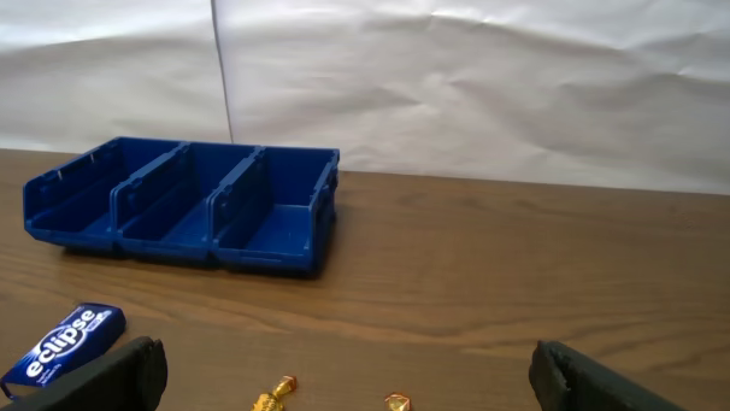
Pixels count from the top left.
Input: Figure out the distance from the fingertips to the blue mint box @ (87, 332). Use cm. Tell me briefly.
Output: 28.8 centimetres, roughly.
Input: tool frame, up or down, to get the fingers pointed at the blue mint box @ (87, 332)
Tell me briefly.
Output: It's down.
